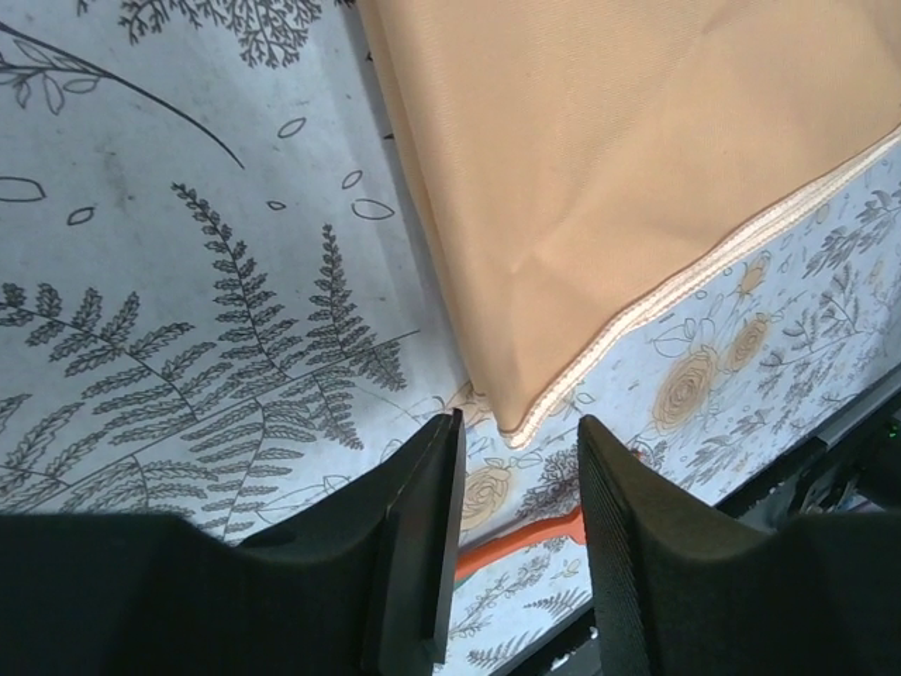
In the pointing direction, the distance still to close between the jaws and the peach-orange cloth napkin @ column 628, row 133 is 62 mm.
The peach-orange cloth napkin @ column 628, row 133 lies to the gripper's right.
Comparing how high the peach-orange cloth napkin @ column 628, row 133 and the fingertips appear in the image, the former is higher.
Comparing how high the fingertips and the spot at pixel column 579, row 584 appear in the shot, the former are higher.
